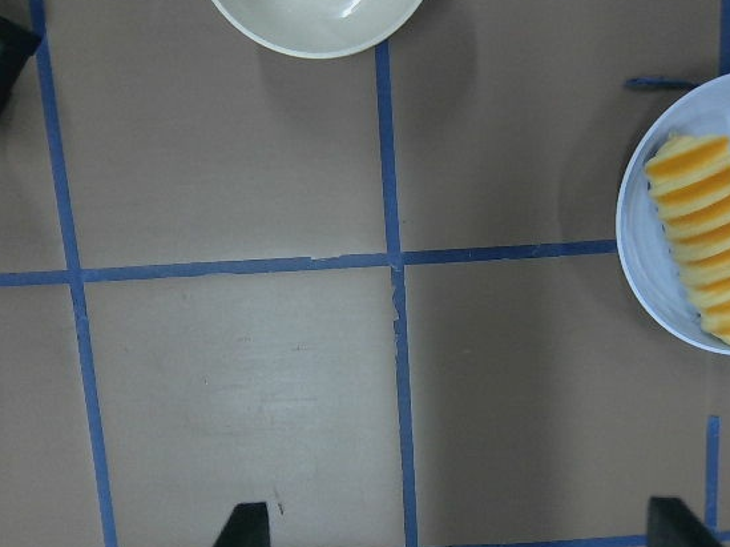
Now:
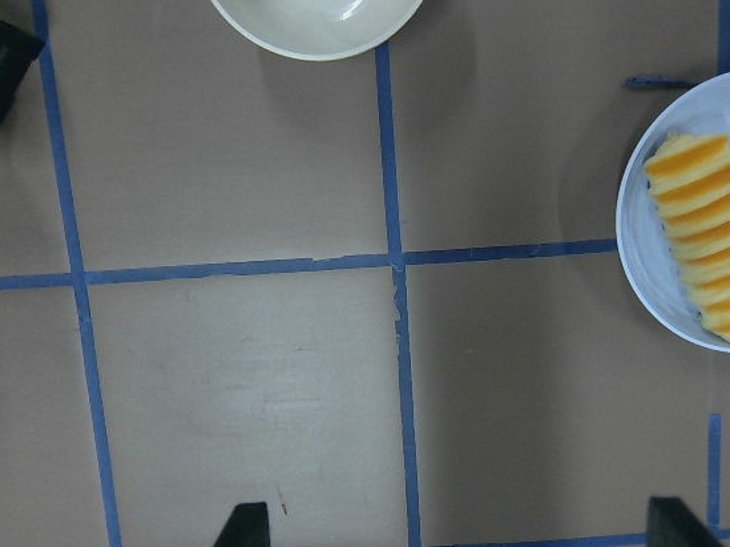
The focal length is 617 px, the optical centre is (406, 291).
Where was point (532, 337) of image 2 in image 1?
[531, 338]
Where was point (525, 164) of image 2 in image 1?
[525, 164]
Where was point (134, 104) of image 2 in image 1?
[132, 101]
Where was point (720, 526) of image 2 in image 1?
[717, 528]
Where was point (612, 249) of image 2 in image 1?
[612, 250]
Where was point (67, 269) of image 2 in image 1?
[63, 266]
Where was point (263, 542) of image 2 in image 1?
on the gripper
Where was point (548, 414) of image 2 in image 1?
[546, 415]
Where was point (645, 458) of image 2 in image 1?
[643, 460]
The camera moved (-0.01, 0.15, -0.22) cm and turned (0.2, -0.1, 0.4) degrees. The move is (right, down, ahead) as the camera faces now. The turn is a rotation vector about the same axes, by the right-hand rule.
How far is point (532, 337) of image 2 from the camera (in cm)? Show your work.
Same point in image 1: (531, 338)
Lens distortion: small
Corrected for the turn = (531, 338) rotated by (-0.2, 0.1, -0.4) degrees = (532, 339)
Parallax in y = 339 - 337 = 2 px, too small to triangulate
Depth: about 47.3 cm
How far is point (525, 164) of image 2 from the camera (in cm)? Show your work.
Same point in image 1: (525, 164)
Lens distortion: small
Corrected for the turn = (525, 164) rotated by (-0.2, 0.1, -0.4) degrees = (525, 165)
Parallax in y = 165 - 164 = 1 px, too small to triangulate
Depth: about 45.3 cm
